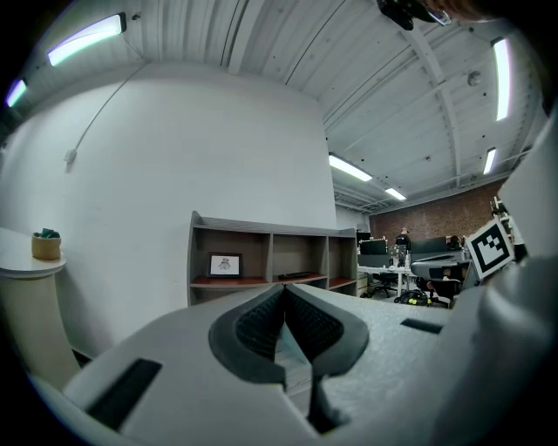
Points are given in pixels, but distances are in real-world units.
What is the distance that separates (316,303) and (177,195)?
0.693m

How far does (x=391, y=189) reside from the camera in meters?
2.601

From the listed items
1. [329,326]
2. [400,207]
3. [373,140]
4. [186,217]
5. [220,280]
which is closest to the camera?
[329,326]

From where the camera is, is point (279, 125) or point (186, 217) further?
point (279, 125)

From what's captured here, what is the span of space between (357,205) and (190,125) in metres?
5.017

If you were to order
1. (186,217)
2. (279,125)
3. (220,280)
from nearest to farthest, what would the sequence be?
(220,280)
(186,217)
(279,125)

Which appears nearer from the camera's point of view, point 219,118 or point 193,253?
point 193,253

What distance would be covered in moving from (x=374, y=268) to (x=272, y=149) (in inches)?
101.52

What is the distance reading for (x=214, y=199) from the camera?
59.1 centimetres

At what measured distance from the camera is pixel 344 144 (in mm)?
1885

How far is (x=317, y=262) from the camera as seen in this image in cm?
69.1

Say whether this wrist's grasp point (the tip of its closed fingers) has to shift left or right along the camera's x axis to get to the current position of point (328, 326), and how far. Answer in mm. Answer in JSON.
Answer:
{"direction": "right", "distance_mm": 19}

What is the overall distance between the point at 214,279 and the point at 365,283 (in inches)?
126.89

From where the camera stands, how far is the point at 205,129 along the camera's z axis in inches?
24.28

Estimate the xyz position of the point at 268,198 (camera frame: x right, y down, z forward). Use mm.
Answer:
(-67, -128, 709)

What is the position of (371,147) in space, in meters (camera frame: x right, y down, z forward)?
(1.608, -1.302, 1.861)

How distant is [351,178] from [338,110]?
6.476ft

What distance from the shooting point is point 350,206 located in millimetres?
4204

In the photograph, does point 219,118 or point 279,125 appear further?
point 279,125

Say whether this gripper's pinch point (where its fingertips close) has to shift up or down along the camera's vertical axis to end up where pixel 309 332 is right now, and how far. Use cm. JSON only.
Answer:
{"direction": "down", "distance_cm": 2.4}

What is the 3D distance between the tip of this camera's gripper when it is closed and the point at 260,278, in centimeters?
50.8

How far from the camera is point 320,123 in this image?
3.547 ft

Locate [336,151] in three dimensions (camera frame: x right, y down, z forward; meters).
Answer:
(1.002, -1.249, 2.066)

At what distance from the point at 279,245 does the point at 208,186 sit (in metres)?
0.462

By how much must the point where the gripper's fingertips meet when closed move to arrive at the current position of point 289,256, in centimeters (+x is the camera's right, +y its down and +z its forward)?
(4.3, 13.5, 57.9)

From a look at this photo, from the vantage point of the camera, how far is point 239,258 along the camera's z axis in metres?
0.571

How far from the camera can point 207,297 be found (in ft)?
1.601
